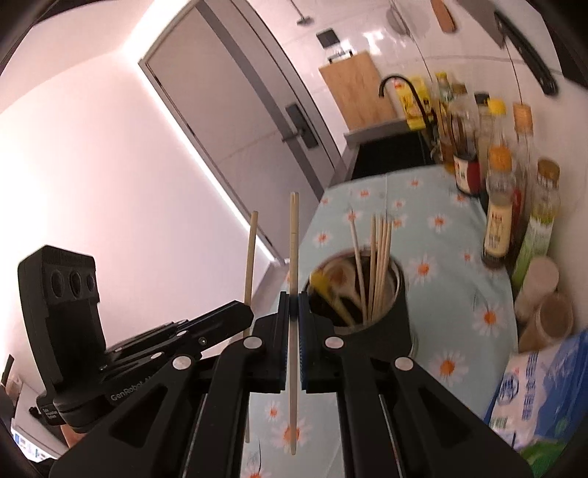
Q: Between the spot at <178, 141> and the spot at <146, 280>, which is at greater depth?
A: the spot at <178, 141>
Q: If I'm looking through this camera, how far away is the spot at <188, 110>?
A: 1.22 metres
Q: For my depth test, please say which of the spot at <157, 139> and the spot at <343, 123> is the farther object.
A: the spot at <157, 139>
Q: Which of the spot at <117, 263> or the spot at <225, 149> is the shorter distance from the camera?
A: the spot at <117, 263>
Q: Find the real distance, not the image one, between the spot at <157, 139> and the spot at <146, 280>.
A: 0.94 metres
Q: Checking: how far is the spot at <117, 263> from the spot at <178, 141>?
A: 0.95 metres
